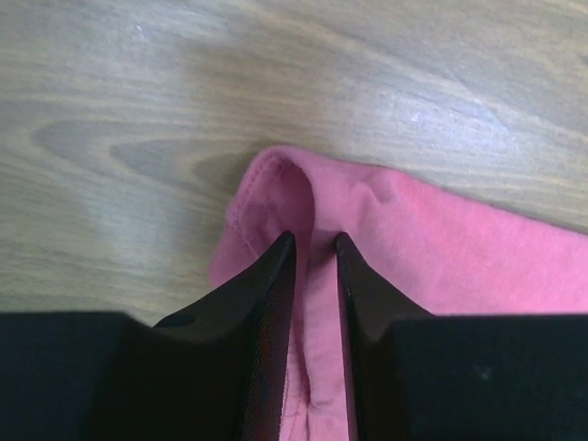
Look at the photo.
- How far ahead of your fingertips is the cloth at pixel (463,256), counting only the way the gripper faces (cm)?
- 0.8 cm
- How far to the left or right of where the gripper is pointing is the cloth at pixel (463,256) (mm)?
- Right by 60 mm
